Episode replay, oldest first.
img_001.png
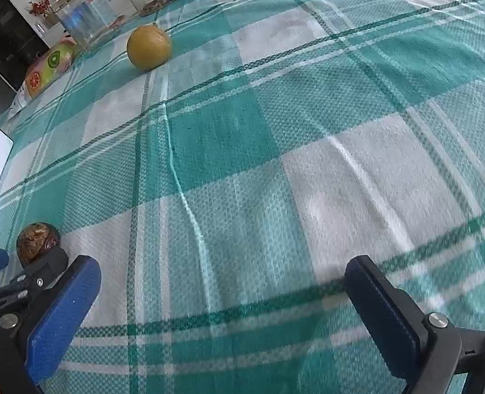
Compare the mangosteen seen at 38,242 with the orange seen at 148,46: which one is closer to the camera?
The mangosteen.
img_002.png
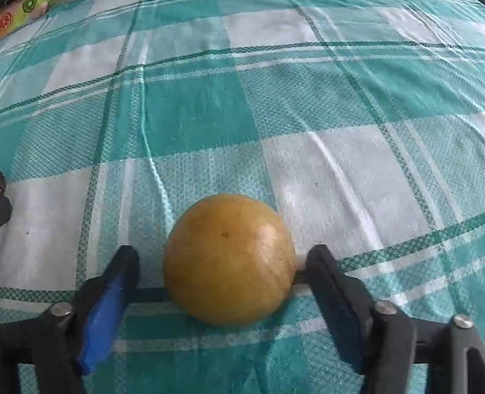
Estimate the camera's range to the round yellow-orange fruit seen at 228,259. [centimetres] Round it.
8 cm.
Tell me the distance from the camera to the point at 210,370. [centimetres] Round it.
10 cm.
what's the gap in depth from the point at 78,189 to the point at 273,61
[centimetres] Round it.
5 cm.
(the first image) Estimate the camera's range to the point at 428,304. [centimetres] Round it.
10 cm.
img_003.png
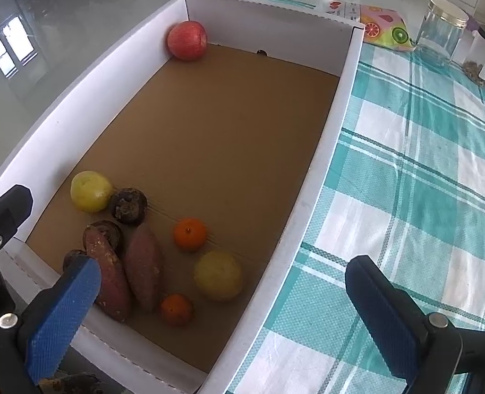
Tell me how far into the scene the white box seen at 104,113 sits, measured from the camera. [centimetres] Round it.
36 cm.
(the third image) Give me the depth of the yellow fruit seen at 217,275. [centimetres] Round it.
26 cm.
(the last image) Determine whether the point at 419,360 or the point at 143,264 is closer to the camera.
The point at 419,360.
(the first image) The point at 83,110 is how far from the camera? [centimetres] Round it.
30 cm.
